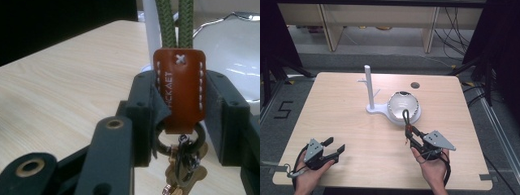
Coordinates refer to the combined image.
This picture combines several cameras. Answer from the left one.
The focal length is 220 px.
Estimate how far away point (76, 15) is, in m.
1.134
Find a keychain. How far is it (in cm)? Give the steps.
Position in the image: (179, 90)
Edge pixels: (157, 73), (205, 70)
Apparent span = √((205 - 157)² + (73 - 70)²) = 48 px
Real span ≈ 1.8 cm
Distance from the camera = focal length × real span / apparent span = 220 × 1.8 / 48 = 8.2 cm
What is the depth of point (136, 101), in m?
0.072
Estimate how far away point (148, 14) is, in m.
0.313
